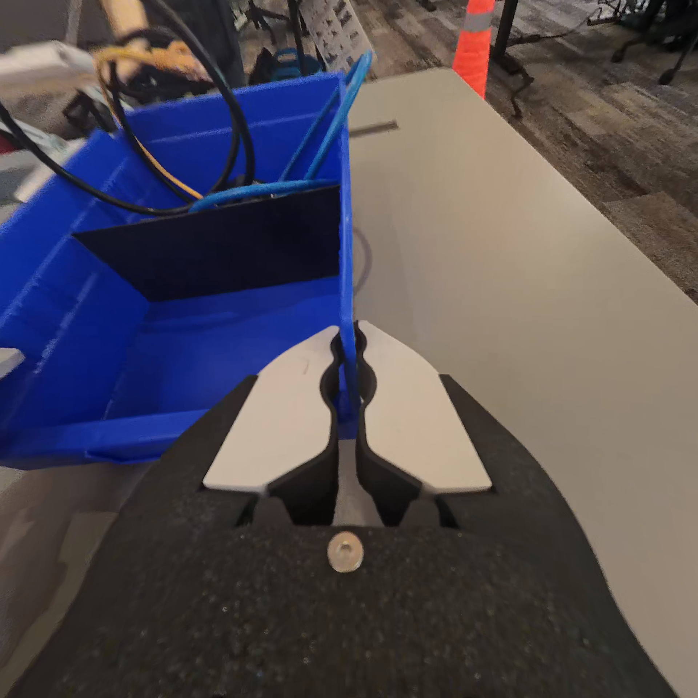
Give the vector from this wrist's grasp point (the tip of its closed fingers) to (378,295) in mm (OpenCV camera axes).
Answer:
(27, -38, 115)

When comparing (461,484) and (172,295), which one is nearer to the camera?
(461,484)

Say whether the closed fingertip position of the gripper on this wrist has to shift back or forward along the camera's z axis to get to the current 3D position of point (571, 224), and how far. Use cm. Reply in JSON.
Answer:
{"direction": "forward", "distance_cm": 13.3}

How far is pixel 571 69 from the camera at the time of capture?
1.912 metres

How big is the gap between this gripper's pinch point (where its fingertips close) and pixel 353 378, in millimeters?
28

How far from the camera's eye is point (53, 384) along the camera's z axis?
0.187m

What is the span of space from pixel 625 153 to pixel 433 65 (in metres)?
1.583

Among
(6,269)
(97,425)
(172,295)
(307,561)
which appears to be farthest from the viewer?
(172,295)

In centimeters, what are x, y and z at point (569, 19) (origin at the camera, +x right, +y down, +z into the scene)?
(178.9, -267.3, 237.2)

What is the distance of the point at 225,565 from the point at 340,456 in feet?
0.487

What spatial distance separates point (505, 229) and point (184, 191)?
326 millimetres

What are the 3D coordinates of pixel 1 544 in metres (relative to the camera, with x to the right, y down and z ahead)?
(-0.220, 0.124, 0.185)

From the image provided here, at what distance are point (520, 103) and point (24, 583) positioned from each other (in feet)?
8.478

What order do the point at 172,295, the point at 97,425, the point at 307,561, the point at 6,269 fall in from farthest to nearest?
the point at 172,295 > the point at 6,269 > the point at 97,425 > the point at 307,561

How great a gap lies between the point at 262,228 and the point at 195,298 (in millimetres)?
102

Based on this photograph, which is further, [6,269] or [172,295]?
[172,295]

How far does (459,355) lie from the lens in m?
0.219

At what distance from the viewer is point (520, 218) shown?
28.8cm

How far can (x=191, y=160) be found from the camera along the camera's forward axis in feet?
0.959

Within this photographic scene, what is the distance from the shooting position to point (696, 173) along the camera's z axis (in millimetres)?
1275

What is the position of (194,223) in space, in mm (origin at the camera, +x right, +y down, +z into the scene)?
(-107, -87, 204)

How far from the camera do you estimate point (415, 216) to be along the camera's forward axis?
0.308 m

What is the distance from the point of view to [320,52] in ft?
5.841

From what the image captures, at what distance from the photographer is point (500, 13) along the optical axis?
2657mm

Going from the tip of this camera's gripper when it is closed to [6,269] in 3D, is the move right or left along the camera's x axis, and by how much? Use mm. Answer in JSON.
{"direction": "left", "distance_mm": 203}

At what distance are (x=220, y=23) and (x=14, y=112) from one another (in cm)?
297.8

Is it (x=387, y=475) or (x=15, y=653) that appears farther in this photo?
(x=15, y=653)
